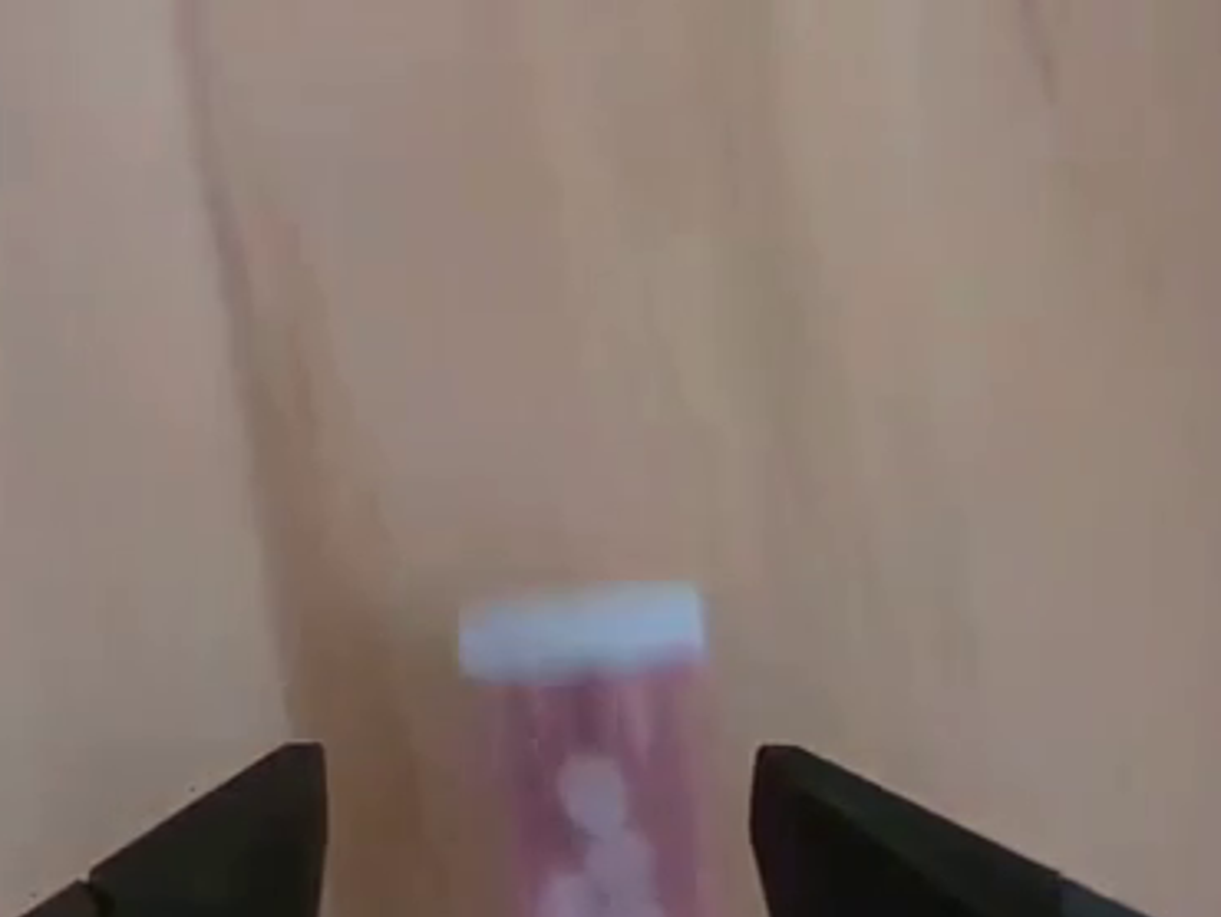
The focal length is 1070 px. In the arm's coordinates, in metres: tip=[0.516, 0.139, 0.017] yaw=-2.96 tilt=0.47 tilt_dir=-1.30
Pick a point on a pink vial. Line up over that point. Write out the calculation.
Pink vial: pixel (598, 849)
Going straight down, the gripper lands at: (554, 771)
Offset right in the picture ≈ 0.004 m
Offset up in the picture ≈ -0.009 m
Picture right, in the arm's axes = (cos(yaw), sin(yaw)) = (cos(-2.96), sin(-2.96)) = (-0.984, -0.181)
Picture up, in the arm's axes = (-sin(yaw), cos(yaw)) = (0.181, -0.984)
Move = offset right · picture right + offset up · picture up = 0.004 · (-0.984, -0.181) + (-0.009) · (0.181, -0.984) = (-0.006, 0.008) m
Target = tip + move = (0.516, 0.139) + (-0.006, 0.008) = (0.510, 0.147) m
Distance to move = √((-0.006)² + 0.008²) = 0.010 m
Lined up to begin with (within 0.02 m)? 0.010 < 0.02, so yes
